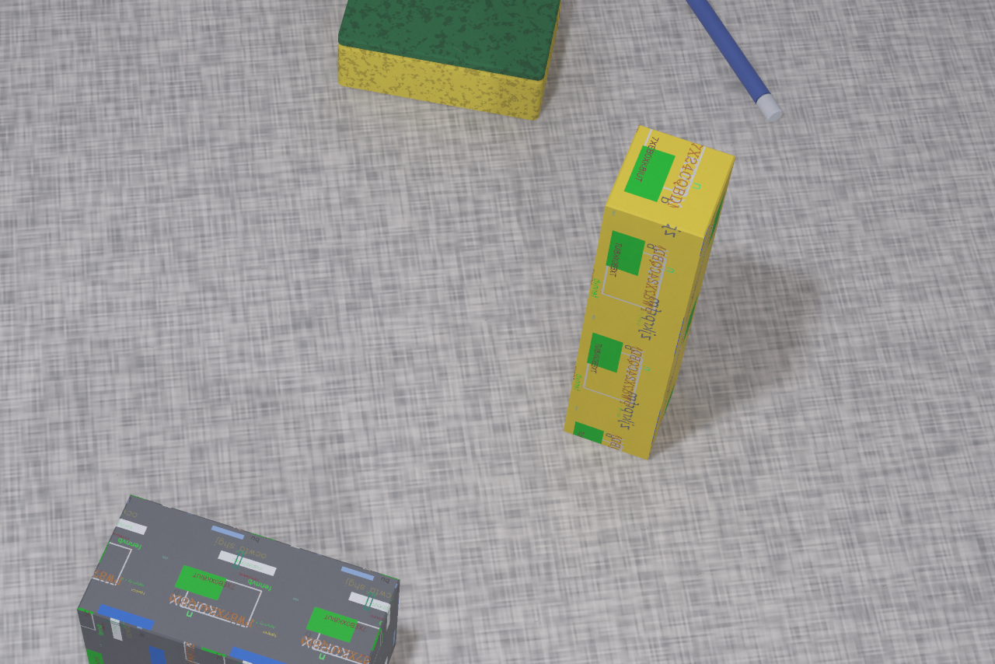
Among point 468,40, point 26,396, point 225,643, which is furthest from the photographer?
point 468,40

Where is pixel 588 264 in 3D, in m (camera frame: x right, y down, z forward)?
(0.048, -0.035, 1.124)

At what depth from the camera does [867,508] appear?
41.62 inches

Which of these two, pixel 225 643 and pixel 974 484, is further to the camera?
pixel 974 484

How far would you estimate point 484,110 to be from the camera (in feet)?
3.84

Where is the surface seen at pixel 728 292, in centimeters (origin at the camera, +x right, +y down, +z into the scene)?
(12.0, -2.0, 112.1)

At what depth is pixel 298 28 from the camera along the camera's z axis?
3.928 ft

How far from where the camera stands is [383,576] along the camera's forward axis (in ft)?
3.09

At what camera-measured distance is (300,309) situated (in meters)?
1.10

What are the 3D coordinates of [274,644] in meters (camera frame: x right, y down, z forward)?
(-0.095, 0.134, 0.922)

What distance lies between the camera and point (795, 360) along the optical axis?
1101mm

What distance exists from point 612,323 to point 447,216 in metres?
0.18

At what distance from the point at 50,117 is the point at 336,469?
0.26 meters

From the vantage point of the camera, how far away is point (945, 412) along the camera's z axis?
3.576 feet

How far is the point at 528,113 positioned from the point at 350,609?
343mm

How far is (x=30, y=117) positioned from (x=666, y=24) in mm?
356

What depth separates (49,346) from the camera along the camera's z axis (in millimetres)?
1076

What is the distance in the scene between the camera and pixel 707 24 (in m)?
1.21

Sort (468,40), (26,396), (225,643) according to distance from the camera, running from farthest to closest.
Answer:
(468,40) → (26,396) → (225,643)

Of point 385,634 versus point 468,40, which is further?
point 468,40

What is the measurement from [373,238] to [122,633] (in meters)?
0.28

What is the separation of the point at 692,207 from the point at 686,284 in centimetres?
3.9
